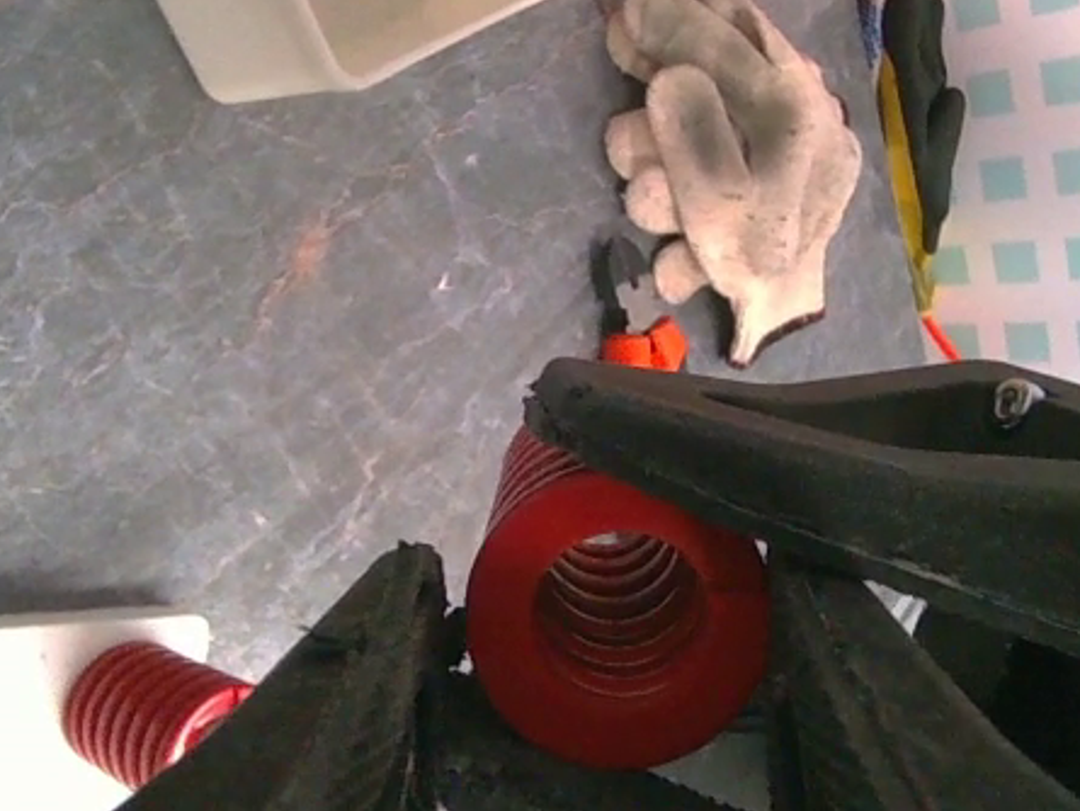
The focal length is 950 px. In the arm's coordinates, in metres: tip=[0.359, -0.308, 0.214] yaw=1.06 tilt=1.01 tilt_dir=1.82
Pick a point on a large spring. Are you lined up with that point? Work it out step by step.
Large spring: at (615, 617)
Going straight down, the gripper lands at: (623, 639)
Gap right in the image ~ 0.003 m
Gap up in the image ~ 0.001 m
Image right, in the arm's axes = (cos(yaw), sin(yaw)) = (cos(1.06), sin(1.06)) = (0.489, 0.872)
Image up, in the arm's axes = (-sin(yaw), cos(yaw)) = (-0.872, 0.489)
Move = gap right * image right + gap up * image up = 0.003 * (0.489, 0.872) + 0.001 * (-0.872, 0.489) = (0.001, 0.003) m
New position = tip + move = (0.359, -0.308) + (0.001, 0.003) = (0.360, -0.305) m
Length of the move = sqrt(0.001**2 + 0.003**2) = 0.003 m
Lined up (within 0.02 m)? 0.003 < 0.02, so yes
